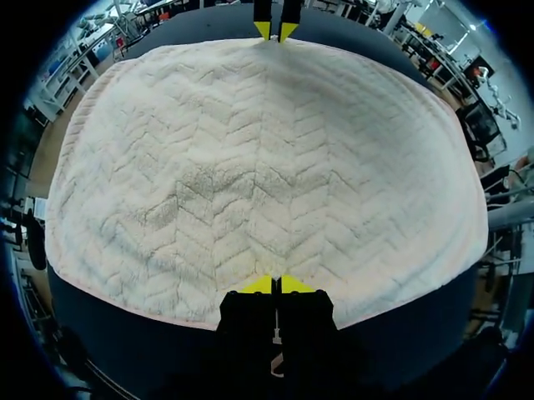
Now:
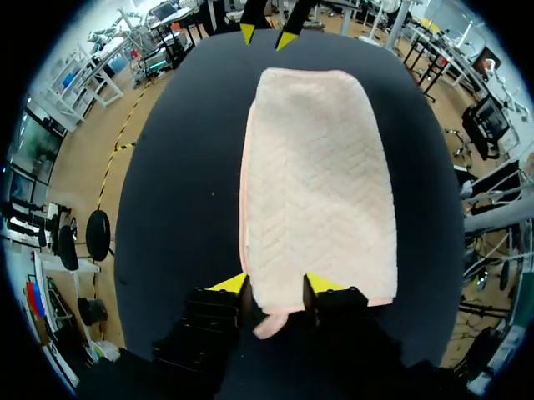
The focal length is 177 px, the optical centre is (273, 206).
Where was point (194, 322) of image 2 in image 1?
on the gripper
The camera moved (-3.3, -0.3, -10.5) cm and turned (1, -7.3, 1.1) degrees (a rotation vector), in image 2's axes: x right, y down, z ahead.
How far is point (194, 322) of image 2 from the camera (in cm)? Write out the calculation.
In image 1: it moves with the camera, so can't triangulate
Estimated depth: about 6.4 cm
